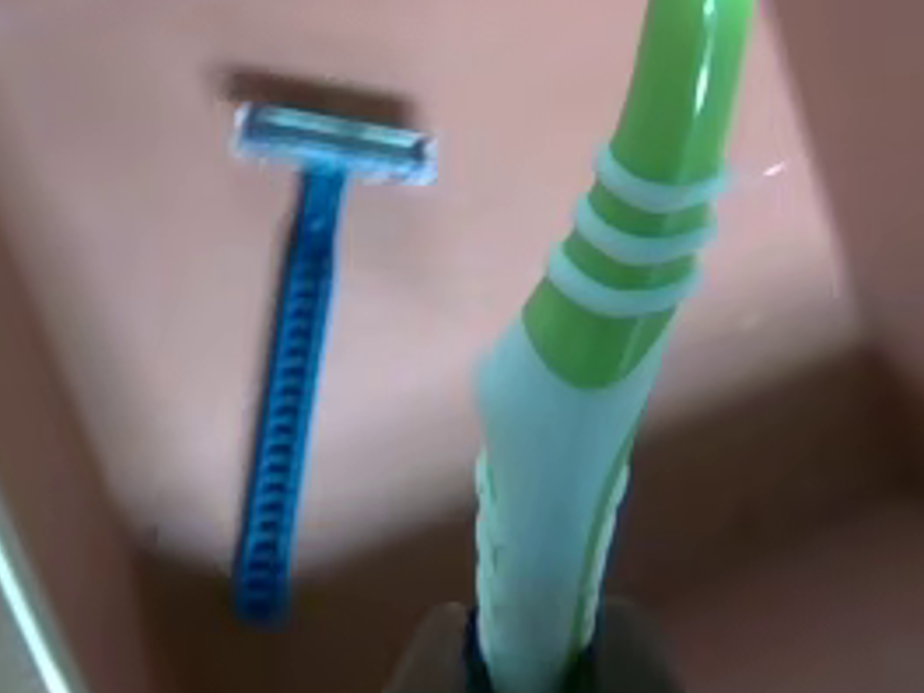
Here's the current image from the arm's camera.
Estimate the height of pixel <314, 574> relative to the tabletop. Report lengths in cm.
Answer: 0.0 cm.
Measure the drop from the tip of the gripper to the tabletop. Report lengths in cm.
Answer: 17.6 cm.
